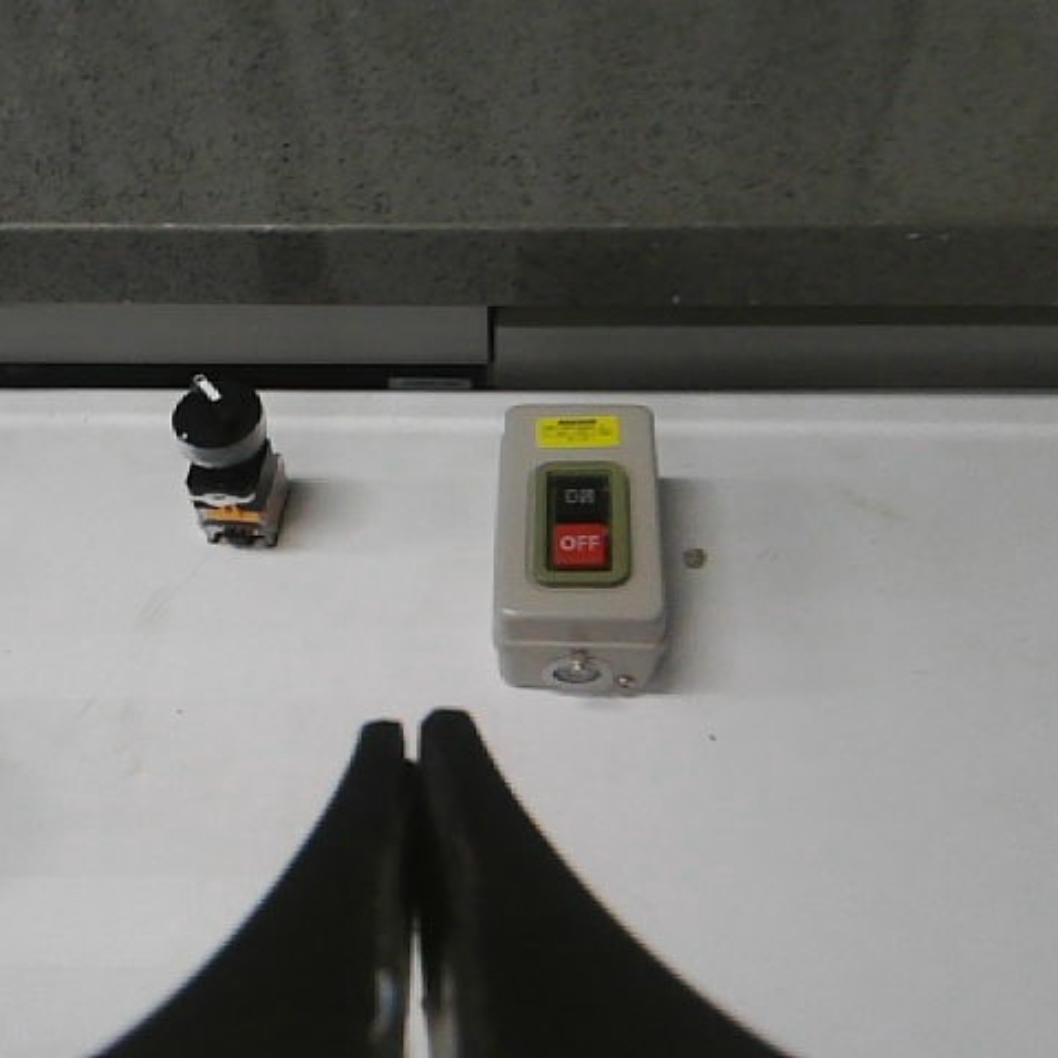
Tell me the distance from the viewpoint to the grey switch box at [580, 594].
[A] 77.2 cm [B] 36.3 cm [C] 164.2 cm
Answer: B
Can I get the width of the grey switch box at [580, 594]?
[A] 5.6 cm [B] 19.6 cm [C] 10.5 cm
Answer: A
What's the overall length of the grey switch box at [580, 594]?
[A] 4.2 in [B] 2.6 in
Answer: A
